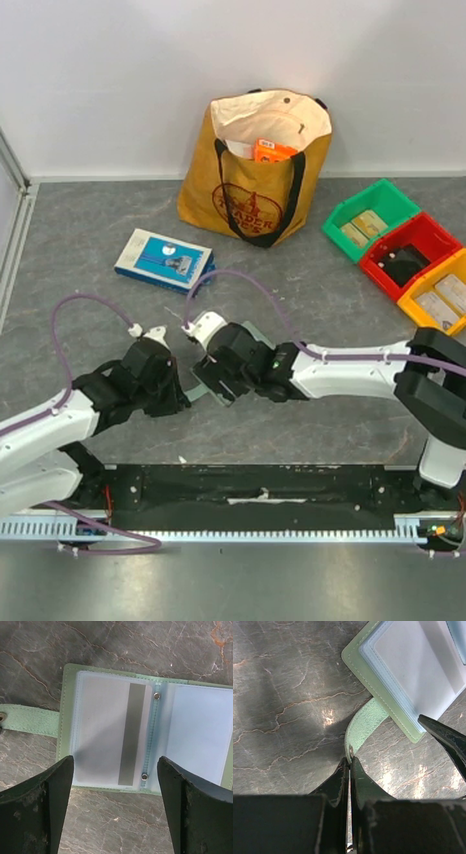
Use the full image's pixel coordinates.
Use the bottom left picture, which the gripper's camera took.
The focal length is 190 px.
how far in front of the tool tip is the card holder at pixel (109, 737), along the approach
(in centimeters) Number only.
1.9
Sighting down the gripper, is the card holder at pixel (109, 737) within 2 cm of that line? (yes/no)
yes
